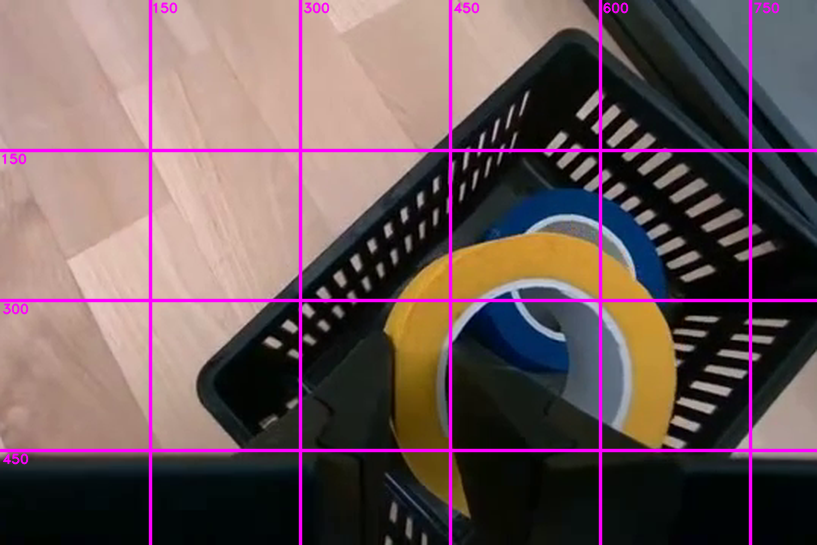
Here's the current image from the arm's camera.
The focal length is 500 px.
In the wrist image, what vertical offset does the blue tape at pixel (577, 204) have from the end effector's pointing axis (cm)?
up: 2.1 centimeters
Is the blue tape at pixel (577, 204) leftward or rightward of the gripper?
right
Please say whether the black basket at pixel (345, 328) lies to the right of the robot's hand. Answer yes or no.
no
